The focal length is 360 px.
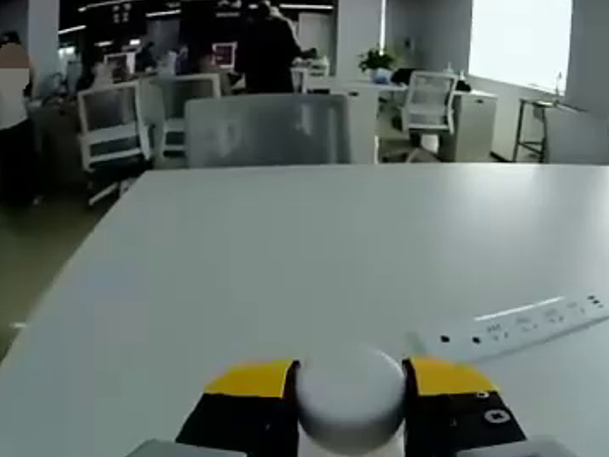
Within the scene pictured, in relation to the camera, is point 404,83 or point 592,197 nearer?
point 592,197

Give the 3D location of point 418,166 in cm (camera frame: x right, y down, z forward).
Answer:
(27.1, -14.7, 82.8)

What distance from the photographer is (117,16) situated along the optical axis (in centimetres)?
260.1

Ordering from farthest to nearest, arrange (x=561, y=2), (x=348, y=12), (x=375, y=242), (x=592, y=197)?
(x=348, y=12) → (x=561, y=2) → (x=592, y=197) → (x=375, y=242)

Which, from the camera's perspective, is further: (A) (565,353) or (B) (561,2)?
(B) (561,2)

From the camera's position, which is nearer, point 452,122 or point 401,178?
point 401,178

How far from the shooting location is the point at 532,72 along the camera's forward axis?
274.2cm

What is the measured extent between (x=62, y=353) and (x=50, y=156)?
295.6cm

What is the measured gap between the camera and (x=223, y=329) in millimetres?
359

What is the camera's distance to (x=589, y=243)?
18.73 inches

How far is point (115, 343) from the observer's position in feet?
1.076

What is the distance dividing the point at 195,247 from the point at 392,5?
710.1 centimetres

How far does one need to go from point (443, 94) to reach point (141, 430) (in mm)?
3227

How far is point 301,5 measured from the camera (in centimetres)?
493.9

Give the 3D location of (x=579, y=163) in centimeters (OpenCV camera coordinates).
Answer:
(106.9, -24.0, 110.2)

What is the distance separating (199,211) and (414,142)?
3194 mm

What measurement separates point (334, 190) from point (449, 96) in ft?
8.898

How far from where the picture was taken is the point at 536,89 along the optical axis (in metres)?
2.677

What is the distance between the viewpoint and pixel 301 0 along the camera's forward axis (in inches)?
193.01

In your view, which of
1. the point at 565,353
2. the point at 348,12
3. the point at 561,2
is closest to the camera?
the point at 565,353

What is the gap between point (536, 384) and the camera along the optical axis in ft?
0.861

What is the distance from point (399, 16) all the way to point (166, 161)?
212.86 inches

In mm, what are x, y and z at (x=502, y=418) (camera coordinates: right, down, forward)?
(49, 50, 74)
